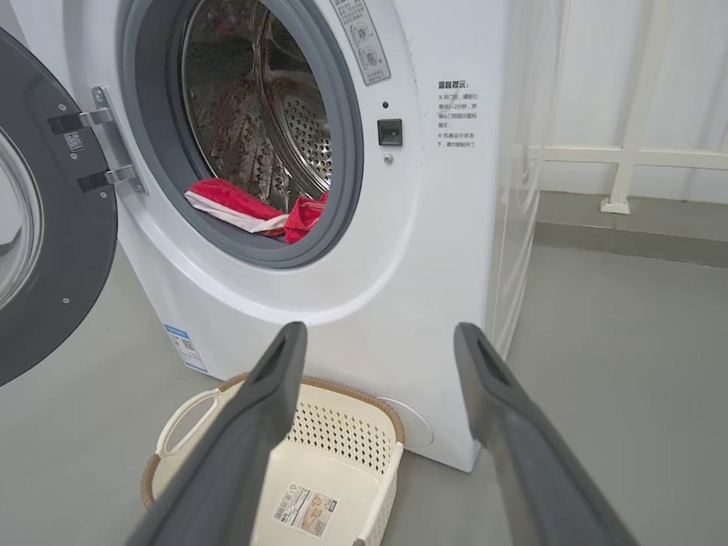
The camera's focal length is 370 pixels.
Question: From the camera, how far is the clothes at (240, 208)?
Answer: approximately 20.6 inches

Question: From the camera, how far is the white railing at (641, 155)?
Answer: approximately 34.1 inches

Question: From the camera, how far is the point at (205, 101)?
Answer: approximately 20.9 inches

